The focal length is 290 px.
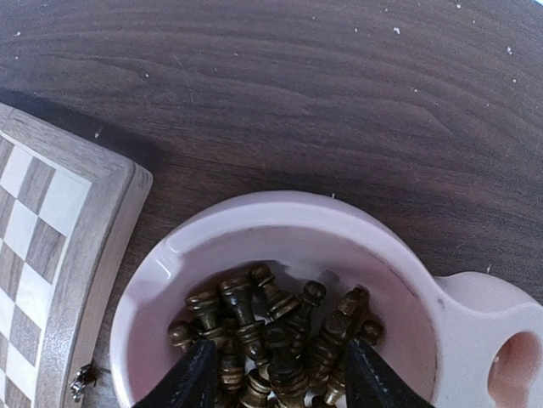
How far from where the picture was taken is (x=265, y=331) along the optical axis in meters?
0.117

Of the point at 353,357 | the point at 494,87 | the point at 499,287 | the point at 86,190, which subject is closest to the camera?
the point at 353,357

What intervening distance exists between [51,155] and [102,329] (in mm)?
112

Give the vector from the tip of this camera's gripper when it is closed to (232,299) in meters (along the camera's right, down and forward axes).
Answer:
(-0.021, -0.011, 0.031)

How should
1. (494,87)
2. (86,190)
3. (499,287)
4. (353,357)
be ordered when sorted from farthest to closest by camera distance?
(494,87), (86,190), (499,287), (353,357)

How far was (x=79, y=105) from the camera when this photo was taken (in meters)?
0.175

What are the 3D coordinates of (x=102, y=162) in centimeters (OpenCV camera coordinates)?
(-9.4, -2.1, 13.6)

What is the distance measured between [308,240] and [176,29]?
18.5cm

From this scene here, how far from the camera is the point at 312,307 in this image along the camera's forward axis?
0.129 metres

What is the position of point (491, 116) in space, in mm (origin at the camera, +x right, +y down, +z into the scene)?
(152, -59, 157)

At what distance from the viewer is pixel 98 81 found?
0.583 ft

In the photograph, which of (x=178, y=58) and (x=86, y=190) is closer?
(x=86, y=190)

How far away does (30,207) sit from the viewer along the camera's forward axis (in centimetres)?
13.4

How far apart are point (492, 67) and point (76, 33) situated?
364 mm

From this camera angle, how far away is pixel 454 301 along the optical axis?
3.51 inches

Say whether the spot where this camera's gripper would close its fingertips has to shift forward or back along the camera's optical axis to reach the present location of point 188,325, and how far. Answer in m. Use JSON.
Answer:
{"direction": "forward", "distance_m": 0.027}

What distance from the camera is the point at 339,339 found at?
0.118 m

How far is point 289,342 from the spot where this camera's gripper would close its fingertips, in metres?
0.026

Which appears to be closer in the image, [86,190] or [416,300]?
[416,300]

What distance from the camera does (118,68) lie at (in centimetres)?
17.9

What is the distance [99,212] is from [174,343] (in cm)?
7.6

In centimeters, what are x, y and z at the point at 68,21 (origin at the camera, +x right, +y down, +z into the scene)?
(-21.2, -18.4, 20.0)

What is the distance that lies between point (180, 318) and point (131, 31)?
8.54 inches

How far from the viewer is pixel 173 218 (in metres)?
0.153

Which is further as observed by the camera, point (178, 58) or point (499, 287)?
point (178, 58)

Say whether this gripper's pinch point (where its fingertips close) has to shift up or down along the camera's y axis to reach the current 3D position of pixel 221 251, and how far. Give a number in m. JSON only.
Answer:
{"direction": "up", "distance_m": 0.035}

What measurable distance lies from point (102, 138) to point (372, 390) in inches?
7.86
